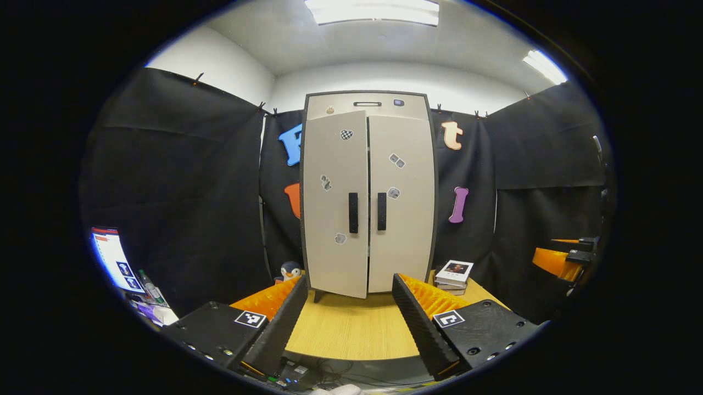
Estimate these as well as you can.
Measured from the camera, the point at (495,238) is 98 cm away.
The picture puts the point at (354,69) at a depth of 140 cm.
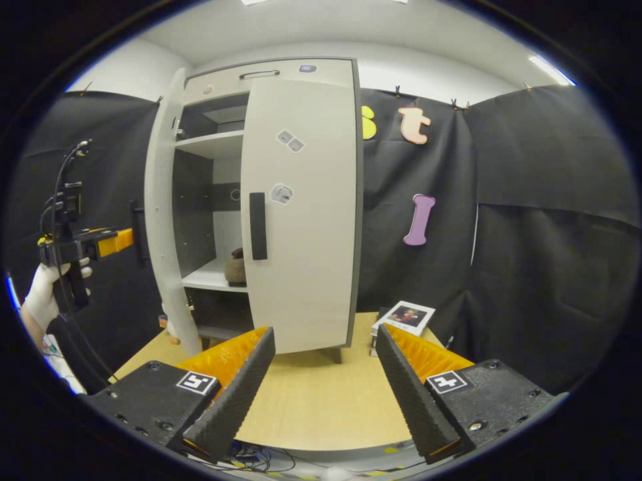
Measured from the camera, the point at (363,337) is 74 cm away.
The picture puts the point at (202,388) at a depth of 6 cm.
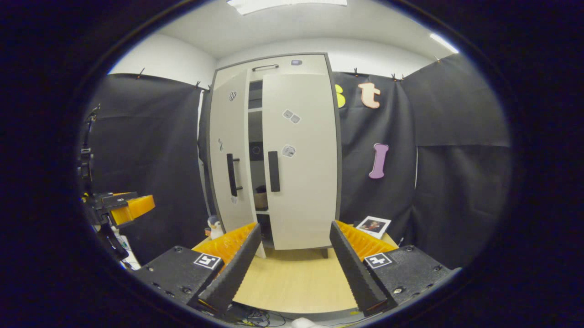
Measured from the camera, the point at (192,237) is 106 cm away.
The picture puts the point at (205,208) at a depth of 130 cm.
